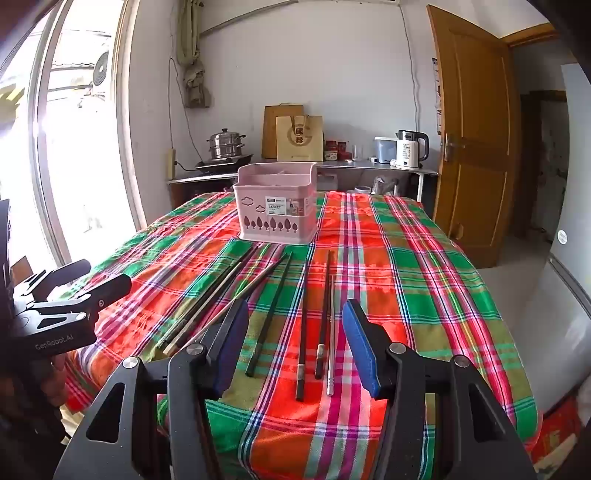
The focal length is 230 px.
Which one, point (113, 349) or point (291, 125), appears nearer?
point (113, 349)

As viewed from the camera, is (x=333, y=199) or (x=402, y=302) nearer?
(x=402, y=302)

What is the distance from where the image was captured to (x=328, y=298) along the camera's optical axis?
28.1 centimetres

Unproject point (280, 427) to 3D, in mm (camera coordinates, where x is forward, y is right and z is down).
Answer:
(136, -10, 140)

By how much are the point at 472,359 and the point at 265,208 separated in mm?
392

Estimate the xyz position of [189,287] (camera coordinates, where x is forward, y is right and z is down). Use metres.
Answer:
(0.310, -0.155, 0.060)

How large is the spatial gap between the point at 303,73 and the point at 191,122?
3.271ft

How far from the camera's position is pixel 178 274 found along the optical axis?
13.50 inches

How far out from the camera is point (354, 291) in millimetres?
290

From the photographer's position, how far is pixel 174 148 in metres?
1.44

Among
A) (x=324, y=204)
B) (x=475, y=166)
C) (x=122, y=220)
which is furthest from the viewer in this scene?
(x=122, y=220)

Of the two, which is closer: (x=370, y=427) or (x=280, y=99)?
(x=370, y=427)

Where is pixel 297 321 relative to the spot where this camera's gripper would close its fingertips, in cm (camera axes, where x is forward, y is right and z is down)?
(12.2, 0.3, 4.8)

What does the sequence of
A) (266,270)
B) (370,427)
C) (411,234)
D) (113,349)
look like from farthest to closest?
(411,234) > (266,270) > (113,349) > (370,427)

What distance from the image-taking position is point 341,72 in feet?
4.31

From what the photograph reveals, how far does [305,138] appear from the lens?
4.512 ft

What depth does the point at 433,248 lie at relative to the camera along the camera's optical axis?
1.194ft

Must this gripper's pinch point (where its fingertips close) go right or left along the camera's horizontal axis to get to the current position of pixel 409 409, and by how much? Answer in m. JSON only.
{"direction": "right", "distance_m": 0.031}

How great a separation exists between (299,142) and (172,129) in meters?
0.98

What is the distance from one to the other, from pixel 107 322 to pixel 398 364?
34.6cm

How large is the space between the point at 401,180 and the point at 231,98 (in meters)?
1.51

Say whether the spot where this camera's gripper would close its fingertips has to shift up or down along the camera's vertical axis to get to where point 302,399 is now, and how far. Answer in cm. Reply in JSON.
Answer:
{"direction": "down", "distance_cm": 9.2}

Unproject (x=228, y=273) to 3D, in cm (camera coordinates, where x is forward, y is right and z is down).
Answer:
(34.2, -10.1, 4.0)

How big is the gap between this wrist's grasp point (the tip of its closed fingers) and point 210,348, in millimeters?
63

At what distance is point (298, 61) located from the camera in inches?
52.21

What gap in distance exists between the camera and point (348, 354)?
203 millimetres

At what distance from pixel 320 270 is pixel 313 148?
127.3 cm
